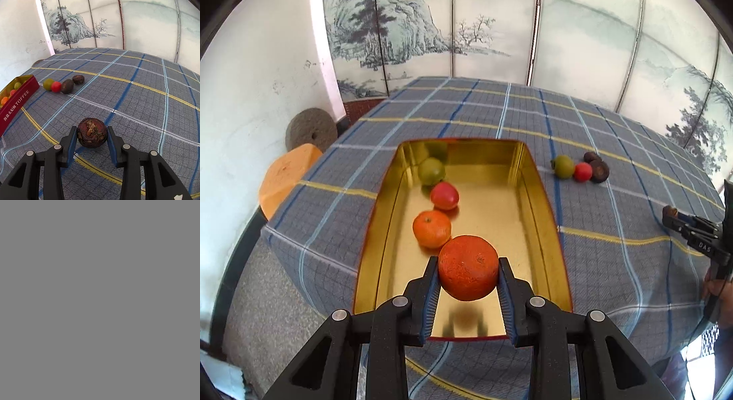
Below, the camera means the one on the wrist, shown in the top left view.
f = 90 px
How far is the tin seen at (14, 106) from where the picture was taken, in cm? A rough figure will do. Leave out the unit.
19
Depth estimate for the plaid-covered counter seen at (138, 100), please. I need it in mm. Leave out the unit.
196
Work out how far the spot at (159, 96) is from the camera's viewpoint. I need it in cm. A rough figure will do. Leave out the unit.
20
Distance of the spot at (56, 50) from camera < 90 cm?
nope
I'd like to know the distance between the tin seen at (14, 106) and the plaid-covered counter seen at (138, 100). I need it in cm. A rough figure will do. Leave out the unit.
33
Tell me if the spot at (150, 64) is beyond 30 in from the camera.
nope
